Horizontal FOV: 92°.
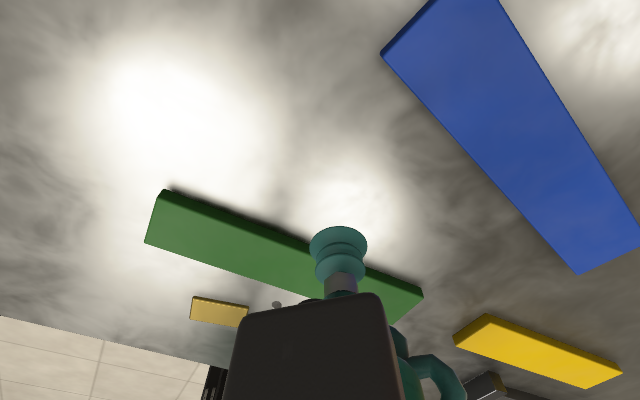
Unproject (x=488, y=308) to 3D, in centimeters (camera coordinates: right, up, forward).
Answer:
(18.5, -11.9, 34.2)

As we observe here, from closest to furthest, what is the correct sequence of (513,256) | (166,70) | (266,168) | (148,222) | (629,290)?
(166,70) → (266,168) → (148,222) → (513,256) → (629,290)

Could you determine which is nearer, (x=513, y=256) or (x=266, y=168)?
(x=266, y=168)

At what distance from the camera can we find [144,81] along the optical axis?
19.8 centimetres

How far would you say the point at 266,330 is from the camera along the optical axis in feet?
0.207

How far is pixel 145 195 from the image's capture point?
251mm

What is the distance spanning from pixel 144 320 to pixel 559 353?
48.8cm

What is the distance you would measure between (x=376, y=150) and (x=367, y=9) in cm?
9.0

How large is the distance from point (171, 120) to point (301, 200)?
0.110 m

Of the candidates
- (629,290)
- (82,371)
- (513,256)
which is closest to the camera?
(513,256)

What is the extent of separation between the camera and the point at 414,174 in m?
0.240

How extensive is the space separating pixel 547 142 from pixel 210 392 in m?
1.202

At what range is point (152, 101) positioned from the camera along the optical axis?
0.675 feet

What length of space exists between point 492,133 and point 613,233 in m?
0.158

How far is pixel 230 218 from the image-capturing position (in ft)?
0.842

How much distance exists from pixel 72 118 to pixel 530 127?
306 millimetres

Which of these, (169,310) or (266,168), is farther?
(169,310)

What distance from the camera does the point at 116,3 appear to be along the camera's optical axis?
17.3 cm

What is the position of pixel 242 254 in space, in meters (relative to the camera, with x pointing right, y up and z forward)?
(-0.067, -0.047, 0.271)

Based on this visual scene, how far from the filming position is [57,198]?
0.252 m

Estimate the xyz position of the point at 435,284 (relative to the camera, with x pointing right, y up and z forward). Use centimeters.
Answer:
(11.8, -8.6, 31.8)

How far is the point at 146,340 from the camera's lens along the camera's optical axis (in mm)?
377

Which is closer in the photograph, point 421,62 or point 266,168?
point 421,62
